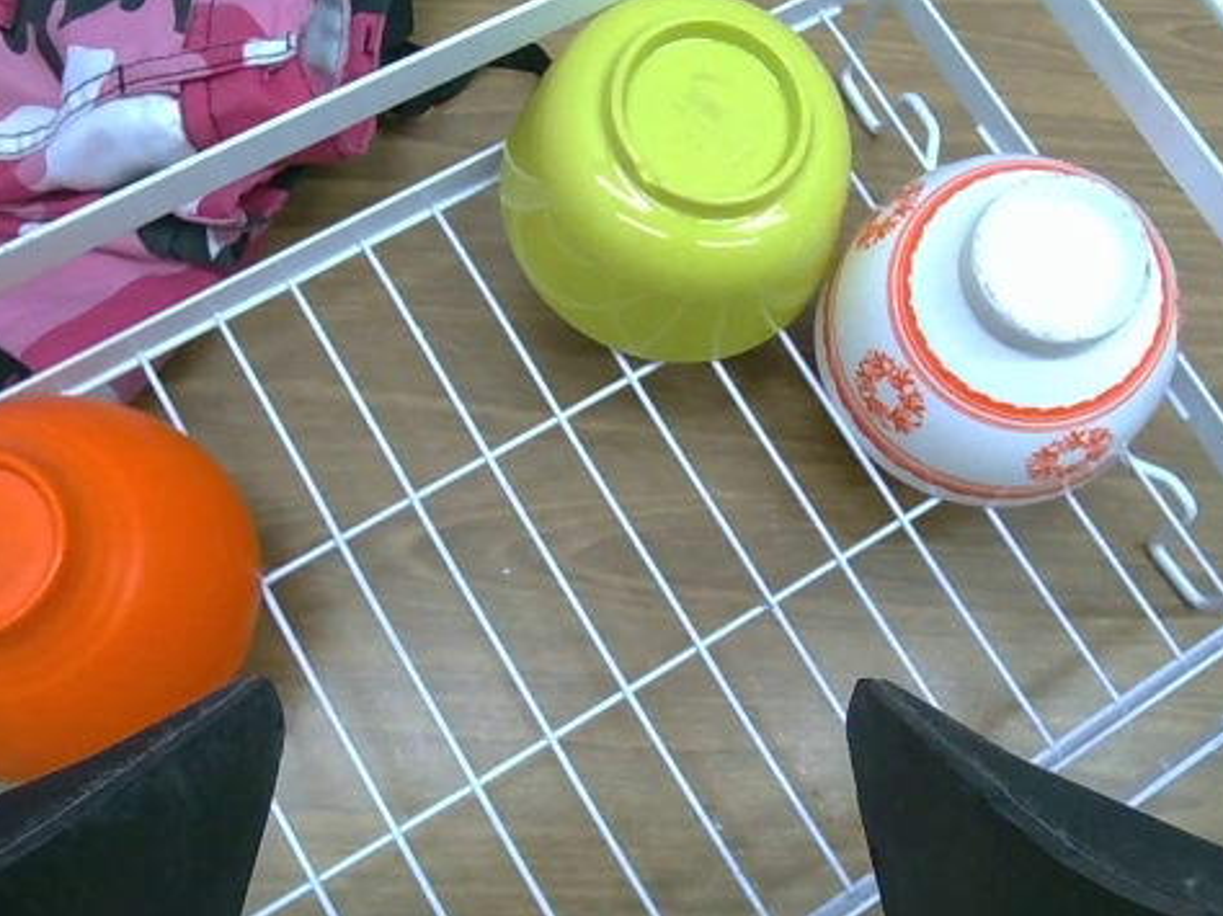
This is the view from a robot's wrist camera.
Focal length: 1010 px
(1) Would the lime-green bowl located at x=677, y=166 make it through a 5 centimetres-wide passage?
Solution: No.
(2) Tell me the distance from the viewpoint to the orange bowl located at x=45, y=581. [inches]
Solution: ~9.4 inches.
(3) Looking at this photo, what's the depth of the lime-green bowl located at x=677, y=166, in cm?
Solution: ~27.9 centimetres.
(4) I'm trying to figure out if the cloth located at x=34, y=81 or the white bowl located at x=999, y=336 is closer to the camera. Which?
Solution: The white bowl.
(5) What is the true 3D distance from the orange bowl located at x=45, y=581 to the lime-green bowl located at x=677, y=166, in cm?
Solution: ~19.6 centimetres.
